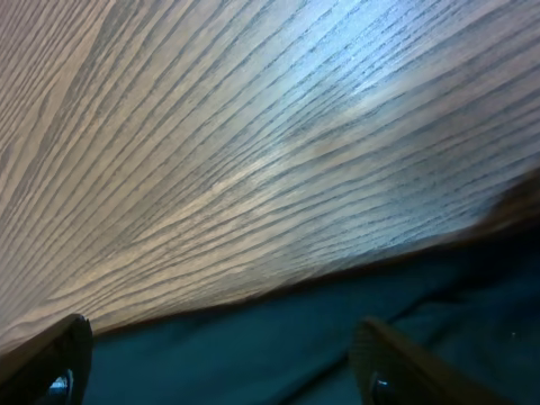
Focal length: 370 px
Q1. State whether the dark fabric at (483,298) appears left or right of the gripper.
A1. right

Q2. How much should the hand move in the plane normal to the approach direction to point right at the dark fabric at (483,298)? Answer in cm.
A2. 12.7 to the right, then 4.5 down

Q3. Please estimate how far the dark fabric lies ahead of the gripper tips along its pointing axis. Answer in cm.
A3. 6.9

